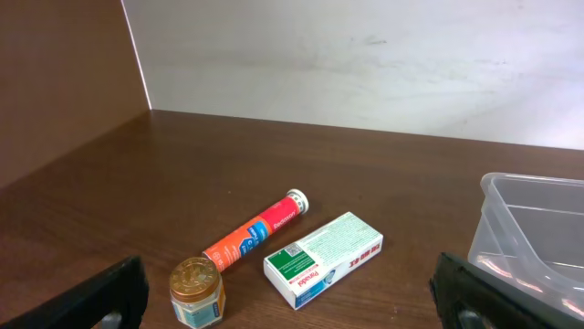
Which side of the gripper, from the camera's view, would a correct description put the jar on, left or right?
left

To bring the jar and the gripper together by moving only the jar, which way should it go in the camera view: left or right?
right

